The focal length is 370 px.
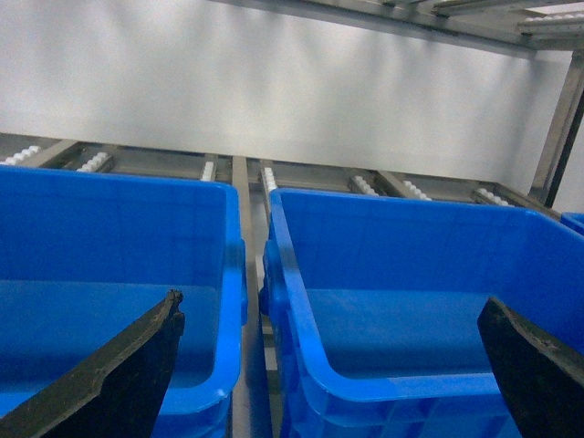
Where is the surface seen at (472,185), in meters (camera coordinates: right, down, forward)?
(0.589, -0.147, 1.256)

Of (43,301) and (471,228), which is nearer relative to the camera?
(43,301)

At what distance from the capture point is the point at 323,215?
1.662ft

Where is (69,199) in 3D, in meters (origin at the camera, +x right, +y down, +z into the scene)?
(-0.275, -0.035, 0.437)

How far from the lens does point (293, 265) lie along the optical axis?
0.329 m

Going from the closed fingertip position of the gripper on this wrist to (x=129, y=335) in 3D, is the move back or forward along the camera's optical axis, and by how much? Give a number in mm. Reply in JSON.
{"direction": "back", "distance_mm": 21}

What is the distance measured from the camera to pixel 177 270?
1.653ft

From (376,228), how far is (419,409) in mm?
328

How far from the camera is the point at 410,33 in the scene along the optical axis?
1.038m

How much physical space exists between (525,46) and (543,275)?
885 millimetres

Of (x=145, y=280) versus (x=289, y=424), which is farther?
(x=145, y=280)

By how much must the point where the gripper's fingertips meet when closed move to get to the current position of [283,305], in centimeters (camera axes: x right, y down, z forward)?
(-2.3, 4.1, 20.7)

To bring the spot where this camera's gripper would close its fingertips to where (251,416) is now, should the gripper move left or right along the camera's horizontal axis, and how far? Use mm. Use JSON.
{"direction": "left", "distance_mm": 55}

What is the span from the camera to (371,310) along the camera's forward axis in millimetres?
543

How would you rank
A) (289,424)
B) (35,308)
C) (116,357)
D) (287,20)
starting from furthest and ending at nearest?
(287,20) → (35,308) → (289,424) → (116,357)

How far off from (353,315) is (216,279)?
200mm

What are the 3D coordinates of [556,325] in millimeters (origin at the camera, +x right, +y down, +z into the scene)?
(369, 140, 530)

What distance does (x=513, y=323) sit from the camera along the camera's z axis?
3.43 inches

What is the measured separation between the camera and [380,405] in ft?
0.723

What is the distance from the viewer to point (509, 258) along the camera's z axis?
1.961ft

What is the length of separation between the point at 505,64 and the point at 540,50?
0.110 m

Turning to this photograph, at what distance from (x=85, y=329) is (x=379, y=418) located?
1.200ft

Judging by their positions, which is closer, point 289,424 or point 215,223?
point 289,424

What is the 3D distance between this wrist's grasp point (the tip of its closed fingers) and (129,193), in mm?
410

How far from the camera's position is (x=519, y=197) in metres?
1.163

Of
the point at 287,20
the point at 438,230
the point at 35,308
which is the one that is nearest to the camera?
the point at 35,308

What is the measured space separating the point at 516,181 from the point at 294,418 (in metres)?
1.304
